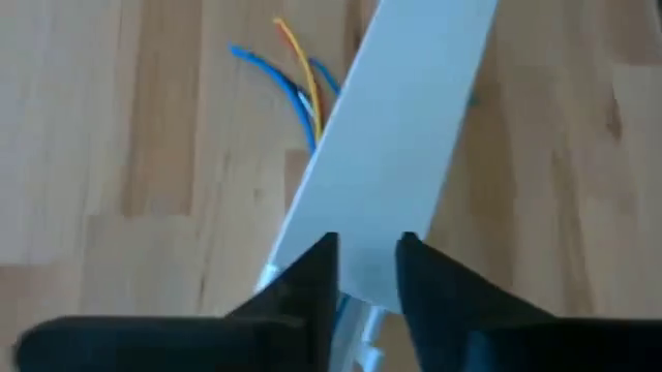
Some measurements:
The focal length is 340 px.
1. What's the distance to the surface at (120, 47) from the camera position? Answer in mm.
about 169 millimetres
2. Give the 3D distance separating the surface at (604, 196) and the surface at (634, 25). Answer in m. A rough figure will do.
about 0.14 metres
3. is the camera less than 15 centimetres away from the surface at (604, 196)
nope
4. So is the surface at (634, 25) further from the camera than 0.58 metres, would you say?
nope
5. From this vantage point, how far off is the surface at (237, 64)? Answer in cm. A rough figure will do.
about 18 centimetres
